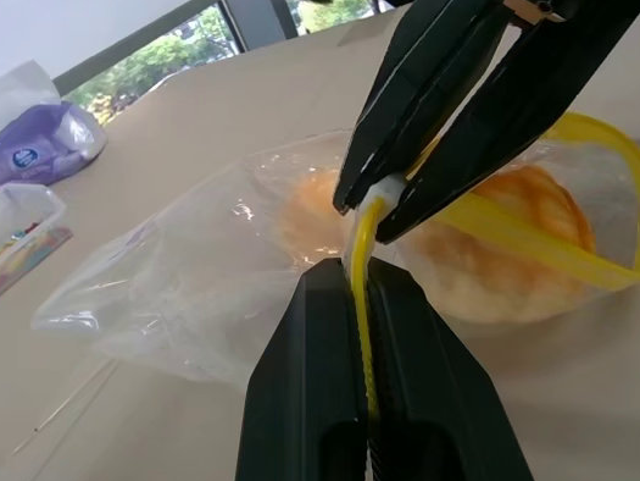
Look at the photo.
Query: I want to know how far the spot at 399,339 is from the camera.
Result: 7 cm
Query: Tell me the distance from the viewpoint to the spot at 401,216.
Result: 11 cm
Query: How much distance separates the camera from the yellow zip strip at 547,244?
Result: 13 cm
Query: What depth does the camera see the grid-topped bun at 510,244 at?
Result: 13 cm
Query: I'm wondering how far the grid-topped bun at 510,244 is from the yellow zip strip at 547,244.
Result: 1 cm
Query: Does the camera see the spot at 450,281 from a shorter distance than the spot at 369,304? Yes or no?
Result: no
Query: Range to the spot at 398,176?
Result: 10 cm
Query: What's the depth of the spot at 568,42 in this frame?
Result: 10 cm
